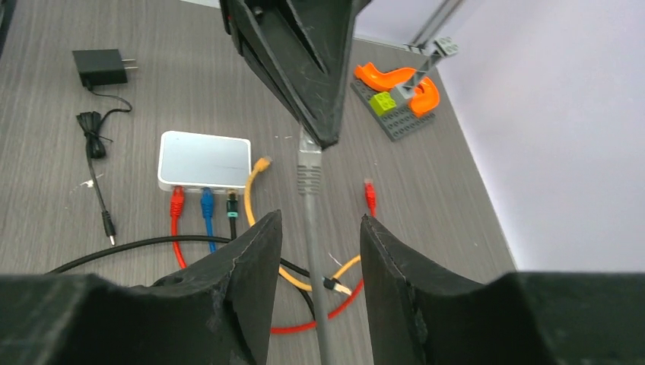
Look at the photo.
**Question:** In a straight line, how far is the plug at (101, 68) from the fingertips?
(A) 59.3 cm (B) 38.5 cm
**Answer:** B

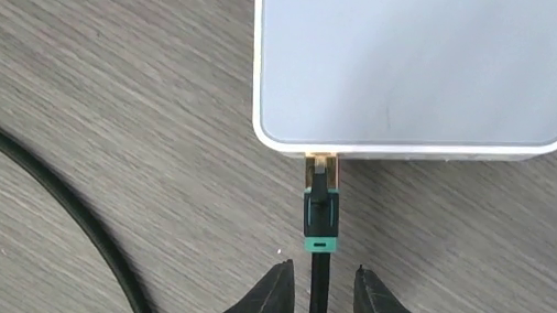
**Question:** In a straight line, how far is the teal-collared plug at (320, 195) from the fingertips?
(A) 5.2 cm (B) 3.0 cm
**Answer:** B

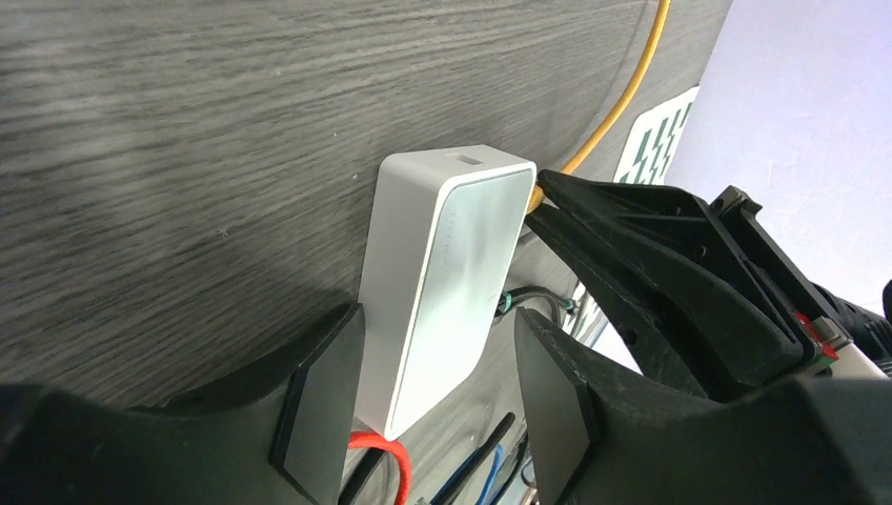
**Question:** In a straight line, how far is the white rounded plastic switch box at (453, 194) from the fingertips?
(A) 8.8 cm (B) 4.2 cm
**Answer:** B

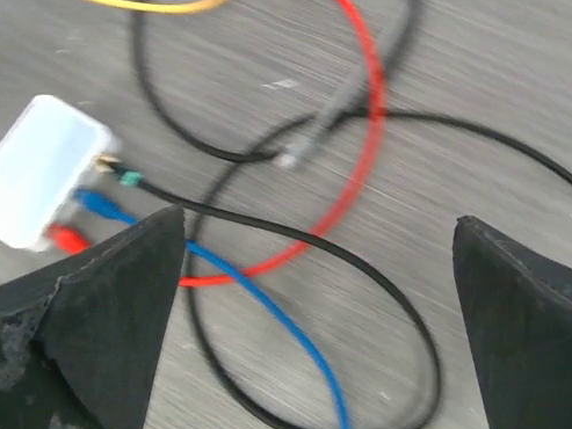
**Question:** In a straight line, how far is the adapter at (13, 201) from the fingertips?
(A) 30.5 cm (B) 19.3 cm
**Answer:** A

